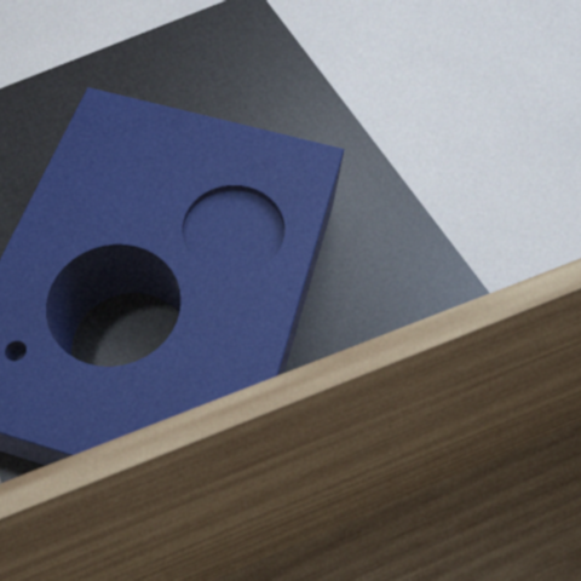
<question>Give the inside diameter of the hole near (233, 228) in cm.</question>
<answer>4.0</answer>
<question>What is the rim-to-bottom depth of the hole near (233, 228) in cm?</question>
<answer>0.4</answer>
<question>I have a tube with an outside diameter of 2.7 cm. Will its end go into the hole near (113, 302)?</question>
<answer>Yes.</answer>
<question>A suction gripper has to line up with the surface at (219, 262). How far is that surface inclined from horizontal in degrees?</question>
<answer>0</answer>
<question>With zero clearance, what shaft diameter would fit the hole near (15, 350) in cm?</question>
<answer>0.8</answer>
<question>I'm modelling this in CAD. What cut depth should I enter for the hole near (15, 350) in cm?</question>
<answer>0.8</answer>
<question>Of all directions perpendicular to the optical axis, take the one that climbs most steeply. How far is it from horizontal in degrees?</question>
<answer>26</answer>
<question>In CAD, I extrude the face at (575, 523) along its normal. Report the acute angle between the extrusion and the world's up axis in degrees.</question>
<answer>0</answer>
